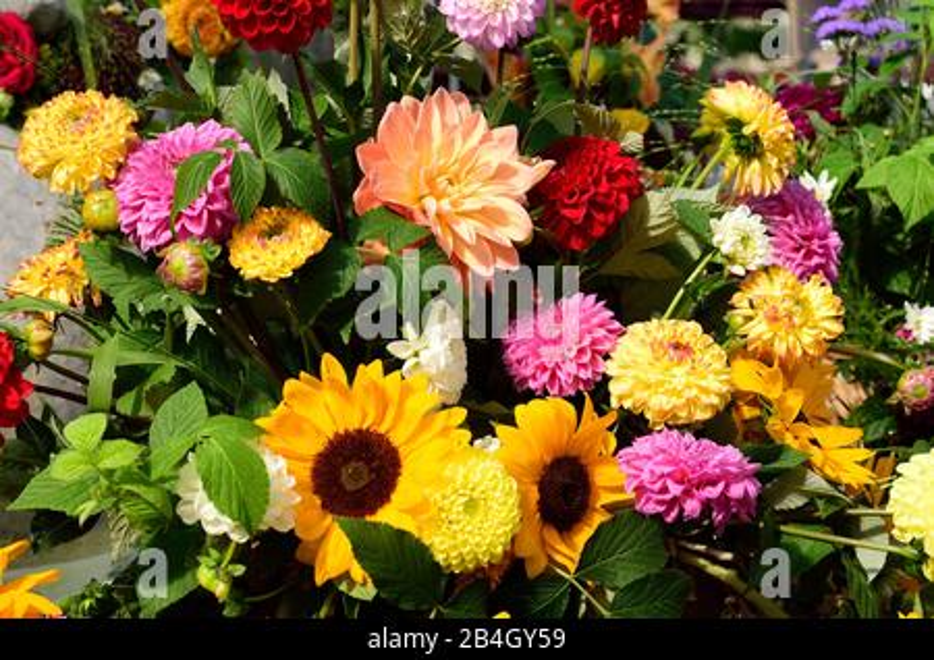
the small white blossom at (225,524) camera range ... 1.24 m.
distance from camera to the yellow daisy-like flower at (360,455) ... 1.30 m.
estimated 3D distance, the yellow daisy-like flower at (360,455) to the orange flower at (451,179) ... 0.20 m.
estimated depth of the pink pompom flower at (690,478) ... 1.26 m.
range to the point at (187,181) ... 1.29 m.
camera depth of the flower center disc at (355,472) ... 1.29 m.
